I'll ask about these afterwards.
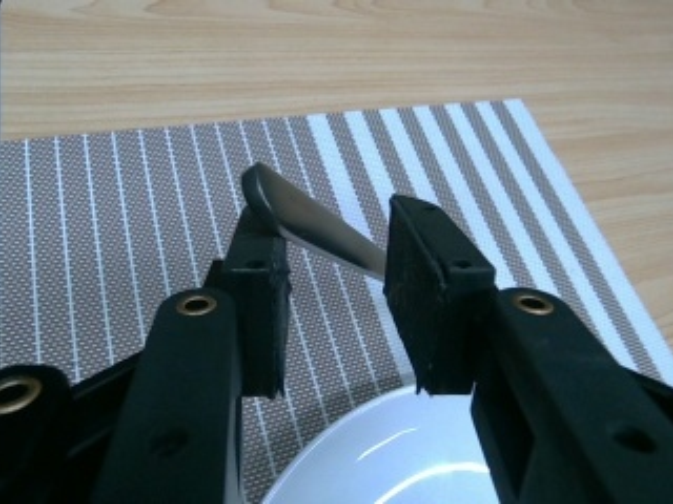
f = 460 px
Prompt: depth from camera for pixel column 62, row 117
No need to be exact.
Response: 8 inches

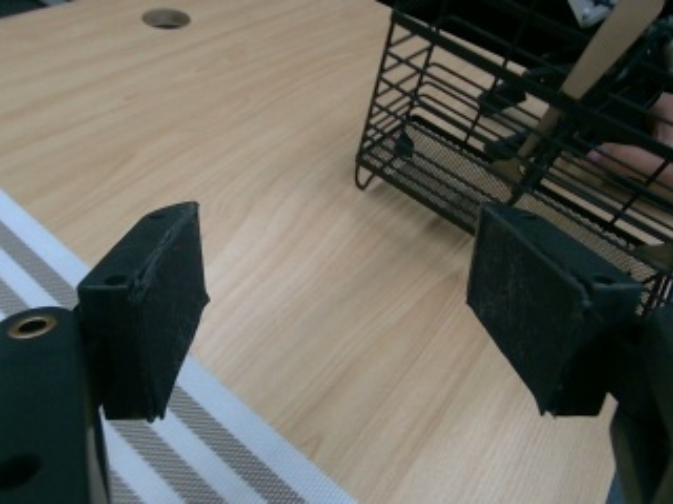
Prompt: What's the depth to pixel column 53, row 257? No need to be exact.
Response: 10 inches

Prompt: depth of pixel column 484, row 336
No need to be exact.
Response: 11 inches

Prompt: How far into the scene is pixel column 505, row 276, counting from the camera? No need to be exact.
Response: 4 inches

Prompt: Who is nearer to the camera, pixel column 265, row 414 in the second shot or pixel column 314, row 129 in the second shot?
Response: pixel column 265, row 414 in the second shot

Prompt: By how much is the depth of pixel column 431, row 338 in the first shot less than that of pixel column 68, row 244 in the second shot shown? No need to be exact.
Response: 7 inches

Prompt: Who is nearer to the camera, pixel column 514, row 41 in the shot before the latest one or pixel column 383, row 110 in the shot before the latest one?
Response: pixel column 383, row 110 in the shot before the latest one

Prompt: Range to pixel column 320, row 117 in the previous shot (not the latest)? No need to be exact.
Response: 10 inches

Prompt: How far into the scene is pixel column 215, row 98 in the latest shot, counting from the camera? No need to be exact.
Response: 15 inches

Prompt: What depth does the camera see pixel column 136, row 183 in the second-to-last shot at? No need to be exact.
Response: 8 inches

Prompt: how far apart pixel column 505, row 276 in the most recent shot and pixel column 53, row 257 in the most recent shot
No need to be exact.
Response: 10 inches

